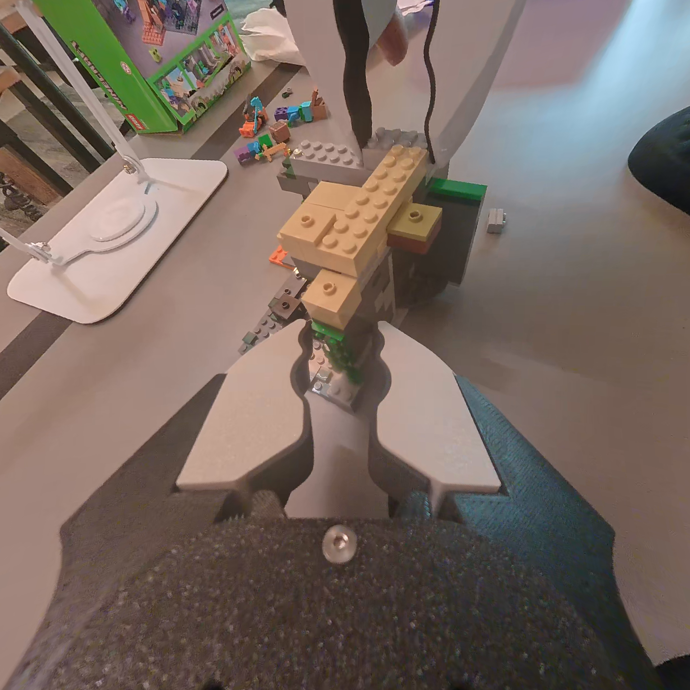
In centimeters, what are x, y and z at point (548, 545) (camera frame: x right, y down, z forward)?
(3.8, 3.7, 5.3)

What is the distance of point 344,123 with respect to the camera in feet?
0.415

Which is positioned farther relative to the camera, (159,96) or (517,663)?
(159,96)

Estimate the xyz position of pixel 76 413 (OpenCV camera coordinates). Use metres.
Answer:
(-0.198, 0.051, 0.213)

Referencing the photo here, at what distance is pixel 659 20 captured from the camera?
0.976ft

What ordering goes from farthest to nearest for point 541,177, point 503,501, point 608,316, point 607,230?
point 541,177 → point 607,230 → point 608,316 → point 503,501

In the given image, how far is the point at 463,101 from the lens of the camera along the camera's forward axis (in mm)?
101

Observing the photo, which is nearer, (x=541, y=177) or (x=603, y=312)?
(x=603, y=312)

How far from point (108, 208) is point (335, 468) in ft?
1.213

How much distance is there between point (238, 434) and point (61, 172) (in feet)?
10.007

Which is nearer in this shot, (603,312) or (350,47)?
(350,47)

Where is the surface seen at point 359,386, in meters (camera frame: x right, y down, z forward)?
(0.008, 0.024, 0.169)

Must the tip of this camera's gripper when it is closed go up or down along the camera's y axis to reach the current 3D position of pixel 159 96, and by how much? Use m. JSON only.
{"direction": "up", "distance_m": 0.297}

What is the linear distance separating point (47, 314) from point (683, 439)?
1.526 feet

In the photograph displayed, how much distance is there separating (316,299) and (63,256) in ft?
1.135

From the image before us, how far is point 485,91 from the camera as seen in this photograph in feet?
0.330

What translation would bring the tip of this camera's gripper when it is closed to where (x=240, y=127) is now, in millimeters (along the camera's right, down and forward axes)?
(-132, -270, 228)

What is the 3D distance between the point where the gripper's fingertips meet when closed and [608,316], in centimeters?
15.9

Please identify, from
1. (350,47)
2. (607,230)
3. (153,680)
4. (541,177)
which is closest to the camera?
(153,680)

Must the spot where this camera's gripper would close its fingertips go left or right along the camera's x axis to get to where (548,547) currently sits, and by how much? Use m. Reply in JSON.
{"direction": "right", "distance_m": 0.038}

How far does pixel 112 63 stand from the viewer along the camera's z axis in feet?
1.107

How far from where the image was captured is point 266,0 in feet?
9.790

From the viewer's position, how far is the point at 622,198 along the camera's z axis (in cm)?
20.6

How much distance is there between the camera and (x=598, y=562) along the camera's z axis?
0.051 m

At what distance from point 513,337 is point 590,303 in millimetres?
52

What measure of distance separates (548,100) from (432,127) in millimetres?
270

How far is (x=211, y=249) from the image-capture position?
0.270m
